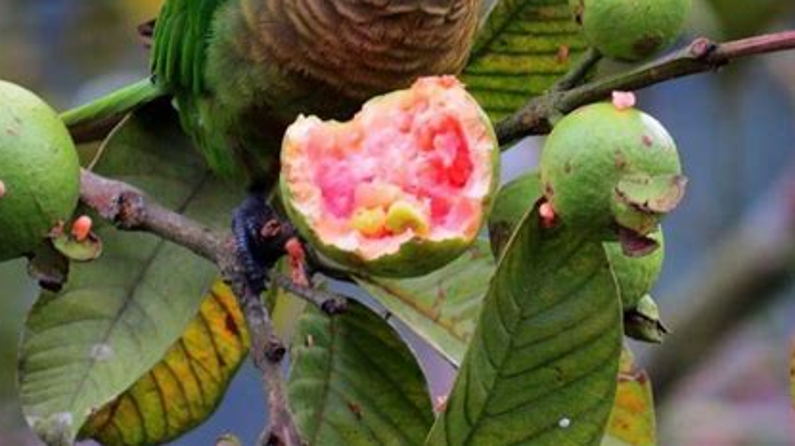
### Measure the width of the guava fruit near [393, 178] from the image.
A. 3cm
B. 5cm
B

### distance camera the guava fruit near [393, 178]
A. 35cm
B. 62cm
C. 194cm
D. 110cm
B

